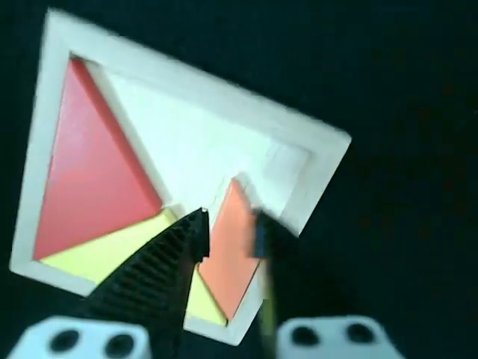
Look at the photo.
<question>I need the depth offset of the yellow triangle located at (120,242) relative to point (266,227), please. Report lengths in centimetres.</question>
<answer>4.5 centimetres</answer>
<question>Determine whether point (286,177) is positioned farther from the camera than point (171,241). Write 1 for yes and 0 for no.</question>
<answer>1</answer>
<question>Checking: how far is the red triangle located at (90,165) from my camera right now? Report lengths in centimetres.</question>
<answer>15.1 centimetres</answer>
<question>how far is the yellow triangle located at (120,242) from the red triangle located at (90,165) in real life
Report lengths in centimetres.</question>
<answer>4.0 centimetres</answer>
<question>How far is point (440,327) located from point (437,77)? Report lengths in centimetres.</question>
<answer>13.2 centimetres</answer>
